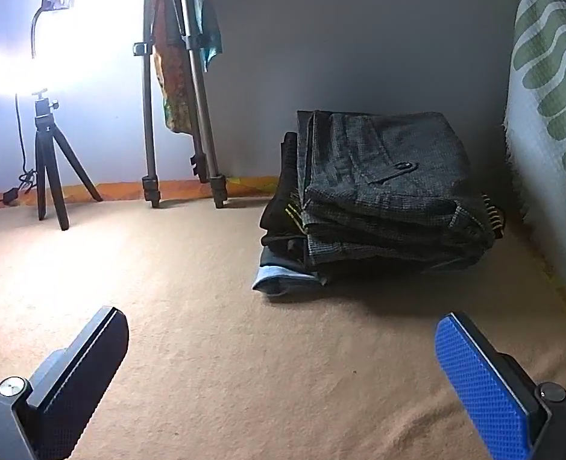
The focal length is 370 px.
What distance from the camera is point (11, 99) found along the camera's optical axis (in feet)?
1.802

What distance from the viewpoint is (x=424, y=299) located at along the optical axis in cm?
37.9

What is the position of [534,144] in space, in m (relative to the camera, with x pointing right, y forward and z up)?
(0.374, 0.447, 0.118)

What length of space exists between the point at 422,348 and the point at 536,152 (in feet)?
1.146

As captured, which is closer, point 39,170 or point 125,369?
point 125,369

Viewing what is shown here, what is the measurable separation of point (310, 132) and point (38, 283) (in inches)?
16.44

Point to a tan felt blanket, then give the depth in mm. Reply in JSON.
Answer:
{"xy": [252, 386], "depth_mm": 303}

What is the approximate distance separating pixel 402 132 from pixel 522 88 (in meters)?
0.231

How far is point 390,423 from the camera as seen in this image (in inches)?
10.42

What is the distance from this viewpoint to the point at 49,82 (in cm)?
44.7

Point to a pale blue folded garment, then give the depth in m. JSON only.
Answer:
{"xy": [279, 276], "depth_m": 0.383}

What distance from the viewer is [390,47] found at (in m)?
0.523

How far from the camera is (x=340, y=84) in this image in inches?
22.04

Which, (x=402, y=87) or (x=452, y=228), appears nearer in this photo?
(x=452, y=228)

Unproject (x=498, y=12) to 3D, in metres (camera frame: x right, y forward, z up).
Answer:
(0.371, 0.471, 0.360)

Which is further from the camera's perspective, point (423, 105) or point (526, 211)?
point (423, 105)

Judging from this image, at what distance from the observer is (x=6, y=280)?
41.2 centimetres

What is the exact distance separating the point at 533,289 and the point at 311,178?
1.000 ft

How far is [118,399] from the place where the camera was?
0.932ft
